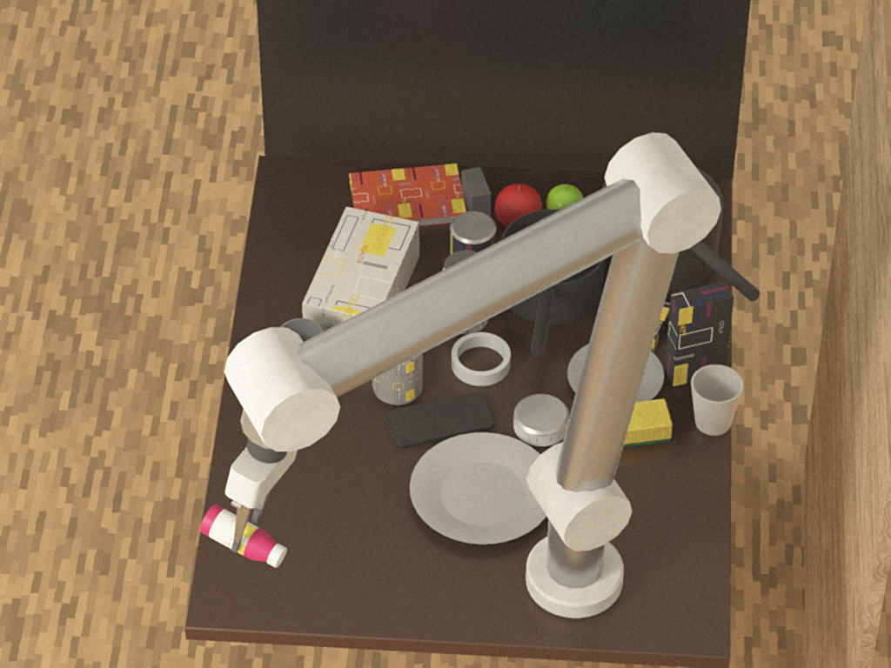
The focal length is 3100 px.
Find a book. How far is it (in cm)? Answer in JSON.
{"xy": [411, 193], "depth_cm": 515.2}
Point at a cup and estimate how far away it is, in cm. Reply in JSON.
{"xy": [715, 397], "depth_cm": 483.1}
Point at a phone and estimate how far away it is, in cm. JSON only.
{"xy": [439, 419], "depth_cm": 482.1}
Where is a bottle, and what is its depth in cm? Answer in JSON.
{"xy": [251, 538], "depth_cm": 416.6}
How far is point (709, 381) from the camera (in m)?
4.809
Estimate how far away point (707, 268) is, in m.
5.030
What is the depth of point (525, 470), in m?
4.749
